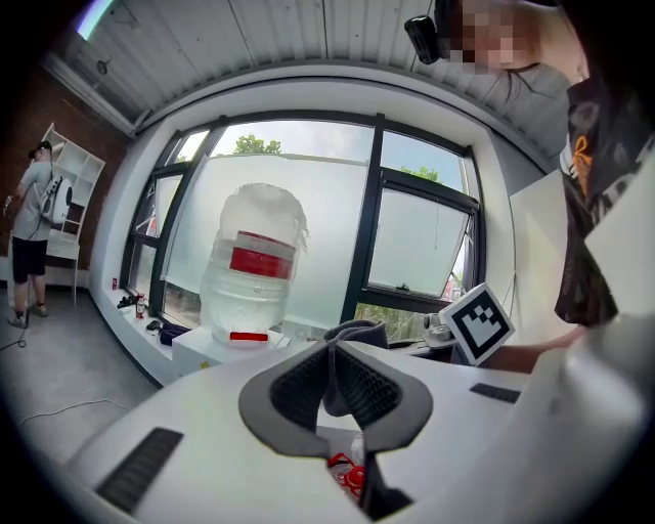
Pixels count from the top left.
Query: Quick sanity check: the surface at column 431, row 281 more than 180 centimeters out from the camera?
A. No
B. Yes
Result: A
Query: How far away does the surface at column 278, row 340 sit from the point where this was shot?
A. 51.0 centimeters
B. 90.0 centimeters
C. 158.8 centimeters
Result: A
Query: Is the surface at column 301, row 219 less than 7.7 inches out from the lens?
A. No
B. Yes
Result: A
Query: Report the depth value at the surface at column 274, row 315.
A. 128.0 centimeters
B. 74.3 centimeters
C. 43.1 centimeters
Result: C
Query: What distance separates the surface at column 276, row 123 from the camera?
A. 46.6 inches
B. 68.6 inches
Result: A
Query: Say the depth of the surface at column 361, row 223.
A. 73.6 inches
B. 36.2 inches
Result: B
